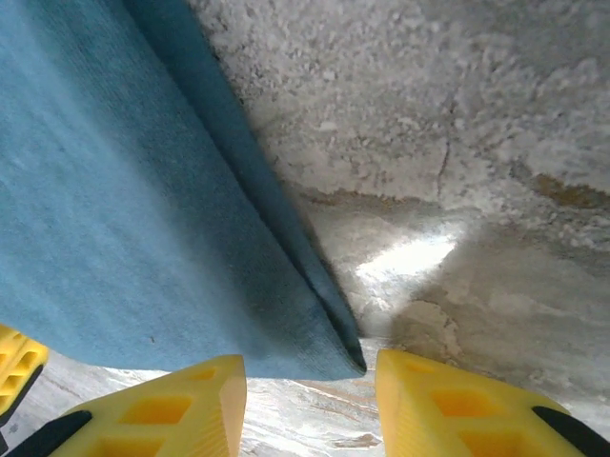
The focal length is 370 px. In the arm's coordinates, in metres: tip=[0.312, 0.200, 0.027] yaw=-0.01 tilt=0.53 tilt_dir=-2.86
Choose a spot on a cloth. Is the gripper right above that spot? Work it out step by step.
Cloth: at (155, 248)
Spot straight below the gripper: (325, 345)
Offset right in the picture ≈ -0.051 m
Offset up in the picture ≈ 0.018 m
Picture right, in the arm's axes = (cos(yaw), sin(yaw)) = (cos(-0.01), sin(-0.01)) = (1.000, -0.010)
Picture up, in the arm's axes = (-sin(yaw), cos(yaw)) = (0.010, 1.000)
Move = offset right × picture right + offset up × picture up = -0.051 × (1.000, -0.010) + 0.018 × (0.010, 1.000) = (-0.051, 0.019) m
New position = tip + move = (0.312, 0.200) + (-0.051, 0.019) = (0.261, 0.219) m
Length of the move = √((-0.051)² + 0.019²) = 0.054 m
Lined up (within 0.02 m)? 0.054 ≥ 0.02, so no
